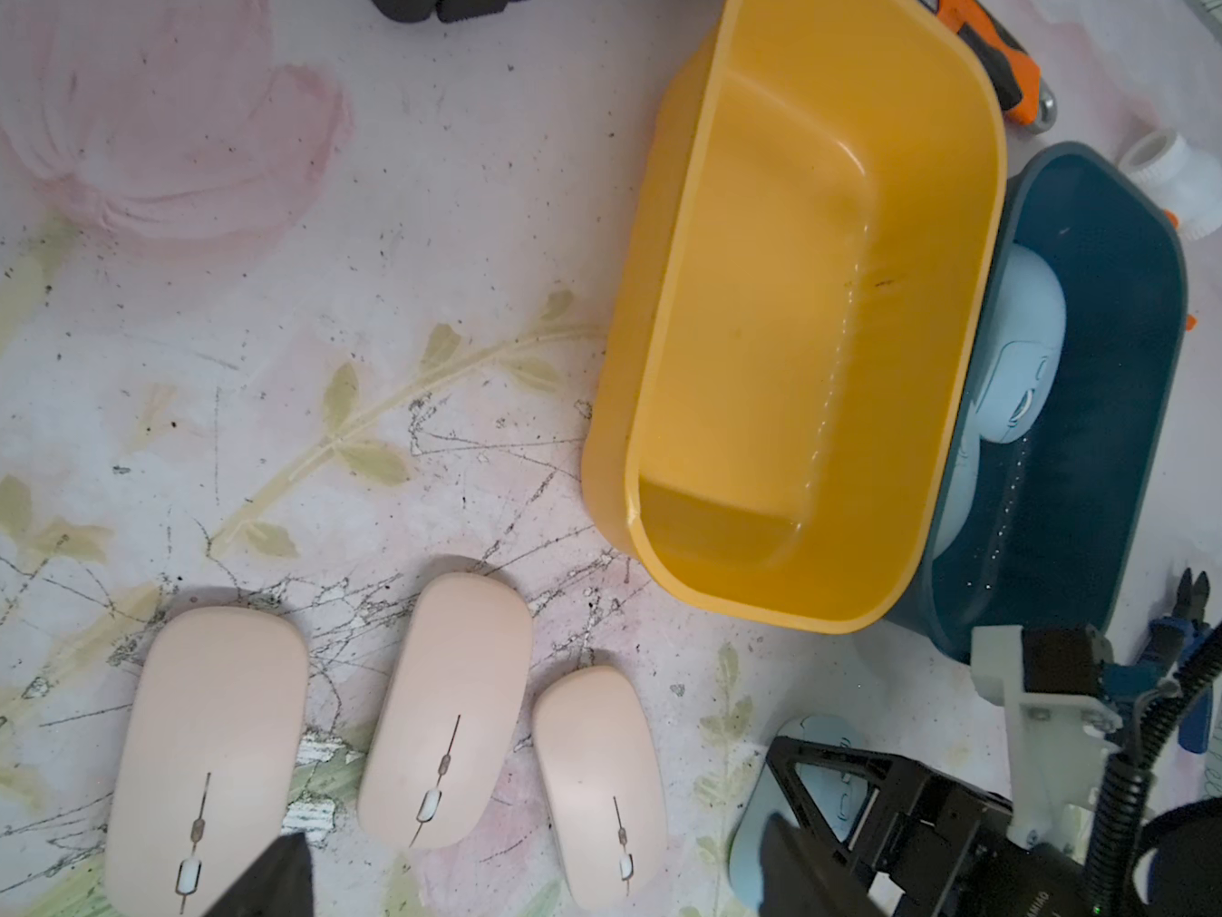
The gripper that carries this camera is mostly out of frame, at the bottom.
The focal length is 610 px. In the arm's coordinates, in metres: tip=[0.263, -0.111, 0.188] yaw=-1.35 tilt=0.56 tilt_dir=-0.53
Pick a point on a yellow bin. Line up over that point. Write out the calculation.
Yellow bin: pixel (821, 194)
Spot straight below the gripper: (379, 624)
Gap right in the picture ≈ 0.226 m
Gap up in the picture ≈ 0.192 m
Picture right, in the arm's axes = (cos(yaw), sin(yaw)) = (cos(-1.35), sin(-1.35)) = (0.219, -0.976)
Picture up, in the arm's axes = (-sin(yaw), cos(yaw)) = (0.976, 0.219)
Move = gap right × picture right + gap up × picture up = 0.226 × (0.219, -0.976) + 0.192 × (0.976, 0.219) = (0.237, -0.179) m
New position = tip + move = (0.263, -0.111) + (0.237, -0.179) = (0.500, -0.290) m
Distance to move = √(0.237² + (-0.179)²) = 0.297 m
Already lined up (within 0.02 m)? 0.297 ≥ 0.02, so no
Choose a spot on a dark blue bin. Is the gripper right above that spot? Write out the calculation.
Dark blue bin: pixel (1033, 561)
Spot straight below the gripper: (379, 624)
Gap right in the picture ≈ 0.391 m
Gap up in the picture ≈ 0.006 m
Picture right, in the arm's axes = (cos(yaw), sin(yaw)) = (cos(-1.35), sin(-1.35)) = (0.219, -0.976)
Picture up, in the arm's axes = (-sin(yaw), cos(yaw)) = (0.976, 0.219)
Move = gap right × picture right + gap up × picture up = 0.391 × (0.219, -0.976) + 0.006 × (0.976, 0.219) = (0.091, -0.380) m
New position = tip + move = (0.263, -0.111) + (0.091, -0.380) = (0.354, -0.491) m
Distance to move = √(0.091² + (-0.380)²) = 0.391 m
Lined up (within 0.02 m)? 0.391 ≥ 0.02, so no
